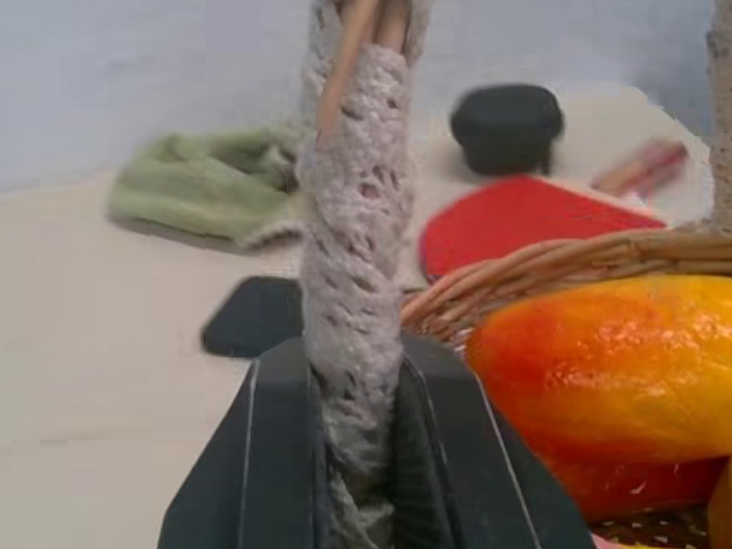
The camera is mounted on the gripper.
Would the orange-yellow mango @ x=662, y=365 be farther from the viewpoint than pixel x=208, y=511? Yes.
Let me know the depth of pixel x=596, y=368. I need it in meters. Digits only. 0.189
Pixel x=705, y=347 or pixel x=337, y=454, which one's closer? pixel x=337, y=454
Tell me whether pixel x=634, y=244 is closer to the camera than pixel x=492, y=366. No.
Give me the range from the camera to pixel x=606, y=513. I need it in meters. Digits only. 0.212
Kindly provide the distance between pixel x=596, y=368 and the orange-yellow mango @ x=662, y=365. I need it in meters. Digits only. 0.017
